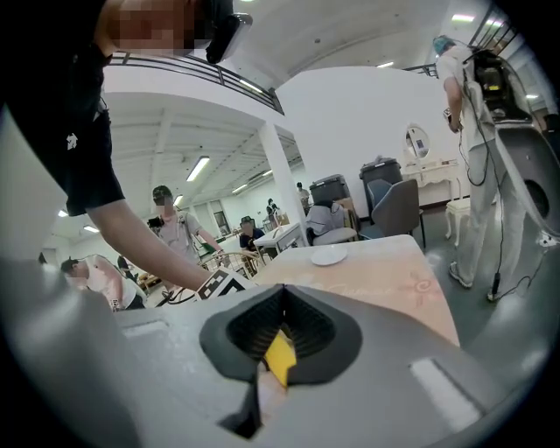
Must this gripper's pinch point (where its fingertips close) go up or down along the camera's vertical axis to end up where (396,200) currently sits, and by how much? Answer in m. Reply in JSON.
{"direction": "up", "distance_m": 0.183}

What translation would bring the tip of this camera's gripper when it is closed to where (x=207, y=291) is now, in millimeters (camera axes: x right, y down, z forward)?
(-98, 45, 49)

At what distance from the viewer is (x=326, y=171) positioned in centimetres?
254.1

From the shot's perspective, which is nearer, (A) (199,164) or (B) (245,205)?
(A) (199,164)

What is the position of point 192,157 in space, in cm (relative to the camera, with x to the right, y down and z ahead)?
(-200.6, -138.8, 240.0)

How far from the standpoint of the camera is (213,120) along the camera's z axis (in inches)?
65.01

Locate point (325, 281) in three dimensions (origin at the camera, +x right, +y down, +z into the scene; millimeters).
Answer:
(134, 190, 386)

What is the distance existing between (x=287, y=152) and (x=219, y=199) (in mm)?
3263

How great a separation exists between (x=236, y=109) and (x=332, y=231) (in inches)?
78.53

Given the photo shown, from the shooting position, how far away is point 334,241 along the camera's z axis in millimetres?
1127

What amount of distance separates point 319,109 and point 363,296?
3117 mm

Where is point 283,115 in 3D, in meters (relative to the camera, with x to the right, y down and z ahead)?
(-0.011, -2.292, 2.405)

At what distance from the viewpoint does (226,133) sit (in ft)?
6.990

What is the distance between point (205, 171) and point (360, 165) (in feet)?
12.916

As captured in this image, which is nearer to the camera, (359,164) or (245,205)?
(359,164)

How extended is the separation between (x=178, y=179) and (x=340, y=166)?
13.390ft

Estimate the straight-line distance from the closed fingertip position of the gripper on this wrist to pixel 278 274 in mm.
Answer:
449

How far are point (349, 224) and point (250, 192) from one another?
16.206 ft

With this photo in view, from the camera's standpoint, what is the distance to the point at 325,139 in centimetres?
232.5

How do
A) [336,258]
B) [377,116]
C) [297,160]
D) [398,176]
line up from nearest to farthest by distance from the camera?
[336,258], [398,176], [377,116], [297,160]

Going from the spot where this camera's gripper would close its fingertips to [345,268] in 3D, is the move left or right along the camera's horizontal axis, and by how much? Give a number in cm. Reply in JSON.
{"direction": "right", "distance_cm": 21.4}

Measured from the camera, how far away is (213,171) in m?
3.578

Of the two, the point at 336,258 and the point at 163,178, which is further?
the point at 163,178

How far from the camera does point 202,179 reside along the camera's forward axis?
3828mm

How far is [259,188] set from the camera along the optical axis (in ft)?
17.525

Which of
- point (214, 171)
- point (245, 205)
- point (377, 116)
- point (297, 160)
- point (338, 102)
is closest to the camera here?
point (377, 116)

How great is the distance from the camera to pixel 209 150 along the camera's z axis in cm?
246.4
